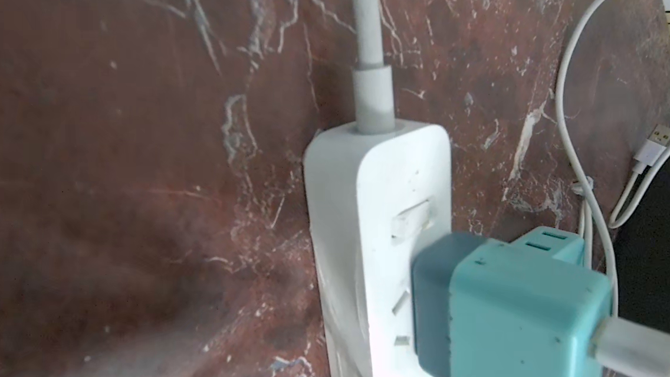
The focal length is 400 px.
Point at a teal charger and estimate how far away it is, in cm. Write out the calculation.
Pixel: (511, 307)
Endpoints: (415, 320), (592, 343)
Size in the image = √((592 - 415)² + (343 - 320)²) = 178 px
Physical size ≈ 4.6 cm
Depth = focal length · physical size / size in the image = 400 · 4.6 / 178 = 10.3 cm
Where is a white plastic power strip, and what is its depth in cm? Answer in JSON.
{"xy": [378, 182], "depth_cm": 10.8}
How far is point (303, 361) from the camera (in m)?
0.138
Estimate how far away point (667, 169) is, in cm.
31.5
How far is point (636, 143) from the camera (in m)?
0.311
